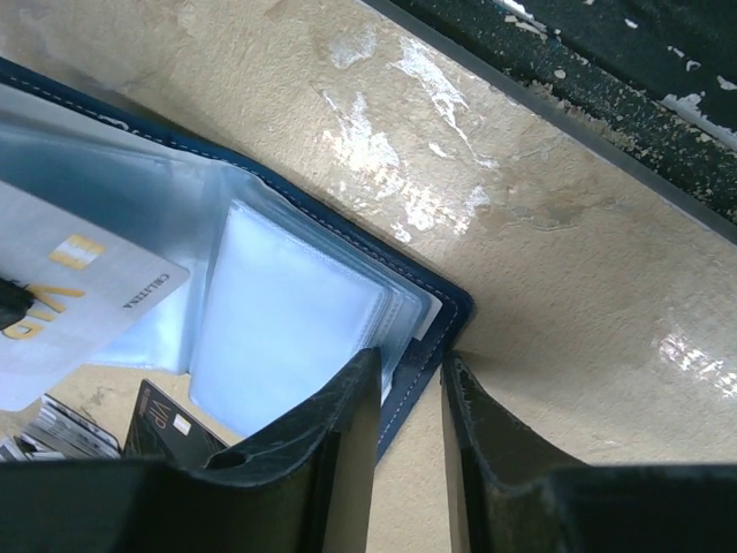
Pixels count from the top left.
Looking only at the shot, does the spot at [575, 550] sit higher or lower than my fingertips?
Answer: lower
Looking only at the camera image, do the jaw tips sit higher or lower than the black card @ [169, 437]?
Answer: higher
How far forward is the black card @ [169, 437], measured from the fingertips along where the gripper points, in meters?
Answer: 0.022 meters
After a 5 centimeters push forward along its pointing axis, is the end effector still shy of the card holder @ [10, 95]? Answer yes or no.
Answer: no
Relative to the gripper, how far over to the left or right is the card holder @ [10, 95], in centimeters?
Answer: 10.0 centimeters to the left
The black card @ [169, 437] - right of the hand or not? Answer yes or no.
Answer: no
